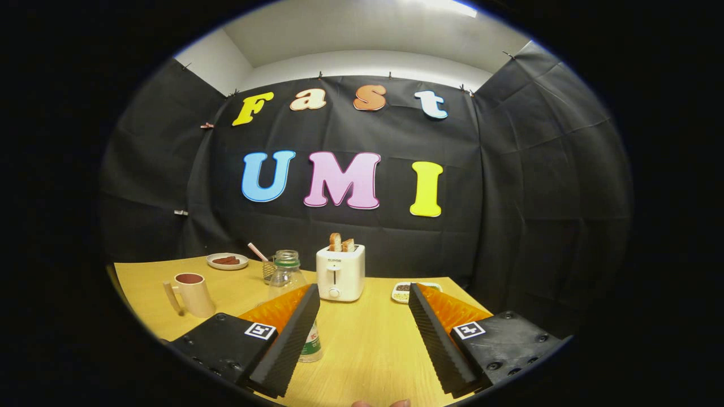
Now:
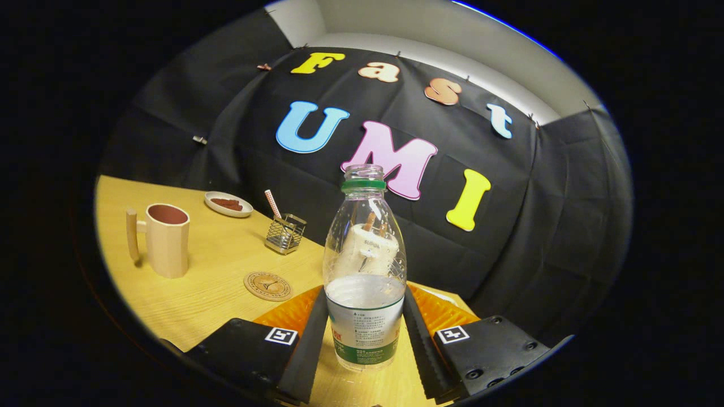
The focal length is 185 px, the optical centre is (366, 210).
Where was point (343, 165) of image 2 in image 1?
[305, 200]
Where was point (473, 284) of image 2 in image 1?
[467, 260]
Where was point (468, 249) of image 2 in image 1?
[444, 232]
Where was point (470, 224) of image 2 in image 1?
[436, 209]
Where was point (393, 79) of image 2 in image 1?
[322, 103]
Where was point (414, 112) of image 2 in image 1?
[349, 128]
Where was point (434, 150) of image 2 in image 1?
[378, 157]
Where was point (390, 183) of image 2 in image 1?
[349, 201]
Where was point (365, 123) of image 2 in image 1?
[311, 156]
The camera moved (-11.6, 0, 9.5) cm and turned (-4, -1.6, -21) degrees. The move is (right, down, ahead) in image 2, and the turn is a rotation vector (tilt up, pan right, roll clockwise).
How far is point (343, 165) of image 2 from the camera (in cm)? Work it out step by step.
Same point in image 1: (305, 200)
Lens distortion: too large to triangulate
Depth by eye ≈ 75.0 cm
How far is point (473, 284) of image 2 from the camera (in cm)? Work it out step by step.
Same point in image 1: (467, 260)
Lens distortion: too large to triangulate
Depth by eye ≈ 72.2 cm
